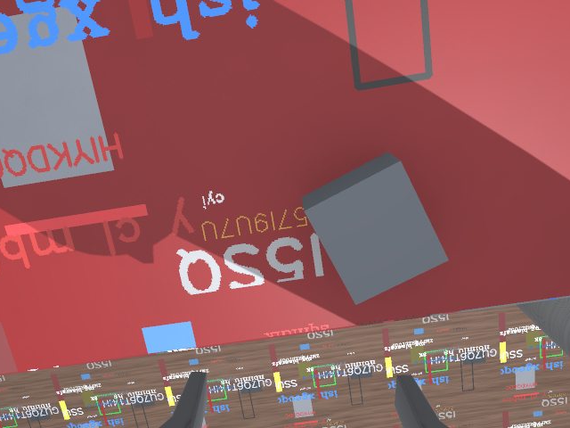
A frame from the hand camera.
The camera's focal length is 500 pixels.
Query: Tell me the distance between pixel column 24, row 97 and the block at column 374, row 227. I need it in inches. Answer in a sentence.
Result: As the crow flies, pixel column 24, row 97 to the block at column 374, row 227 is 6.1 in.
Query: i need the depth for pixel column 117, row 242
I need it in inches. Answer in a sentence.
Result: In this image, the depth of pixel column 117, row 242 is roughly 8.8 in.
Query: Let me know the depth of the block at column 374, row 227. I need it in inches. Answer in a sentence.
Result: Seen from the camera, the block at column 374, row 227 lies at a depth of 7.9 in.
